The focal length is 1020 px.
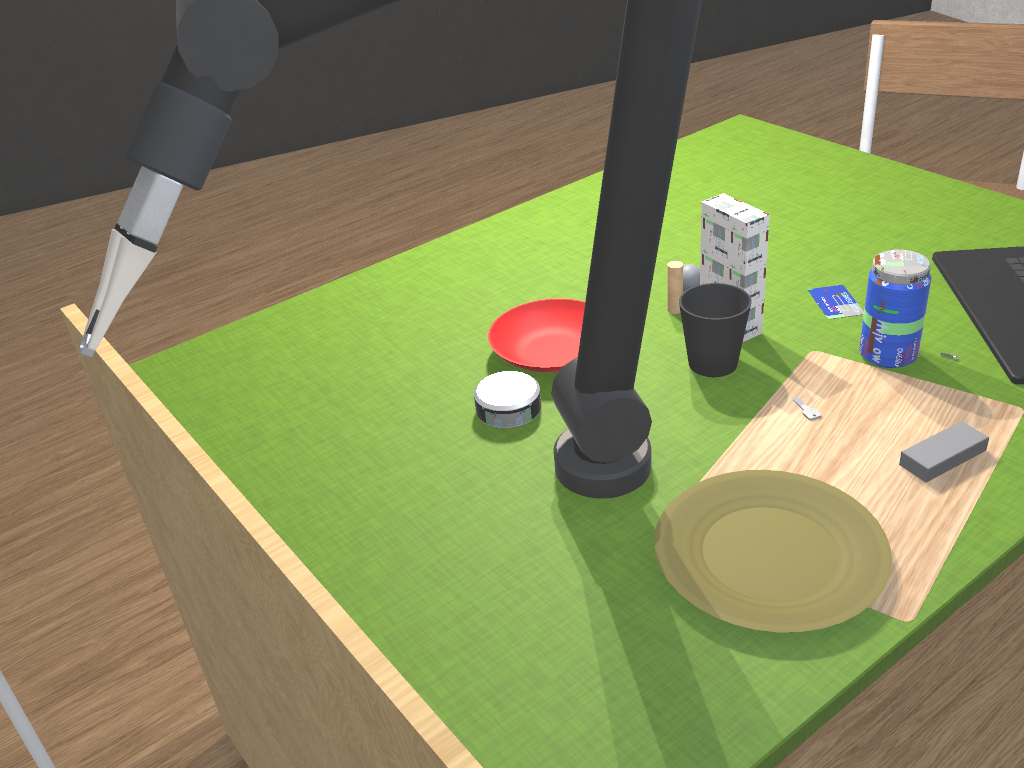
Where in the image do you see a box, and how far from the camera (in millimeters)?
(736, 251), 1338 millimeters

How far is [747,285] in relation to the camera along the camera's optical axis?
1354 millimetres

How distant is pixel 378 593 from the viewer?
107.4 centimetres

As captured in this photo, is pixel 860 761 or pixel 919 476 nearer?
pixel 919 476

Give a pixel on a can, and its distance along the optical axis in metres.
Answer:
[507, 399], 1.281 metres

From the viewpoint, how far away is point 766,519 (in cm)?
110.9

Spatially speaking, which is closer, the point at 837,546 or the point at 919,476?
the point at 837,546

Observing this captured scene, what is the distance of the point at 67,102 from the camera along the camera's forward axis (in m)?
3.980

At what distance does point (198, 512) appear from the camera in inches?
46.63

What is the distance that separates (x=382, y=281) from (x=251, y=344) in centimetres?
24.3

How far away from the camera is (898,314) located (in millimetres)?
1272

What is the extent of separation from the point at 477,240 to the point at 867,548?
35.46 inches

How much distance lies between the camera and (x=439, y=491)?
1.201m

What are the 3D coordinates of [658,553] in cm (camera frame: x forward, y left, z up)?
(106.5, -15.3, -17.7)

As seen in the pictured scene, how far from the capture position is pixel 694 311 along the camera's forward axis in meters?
1.359

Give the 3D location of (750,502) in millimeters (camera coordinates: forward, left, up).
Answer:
(1130, -264, -131)

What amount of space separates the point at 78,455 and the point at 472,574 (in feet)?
6.500

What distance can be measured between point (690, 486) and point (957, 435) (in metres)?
0.312
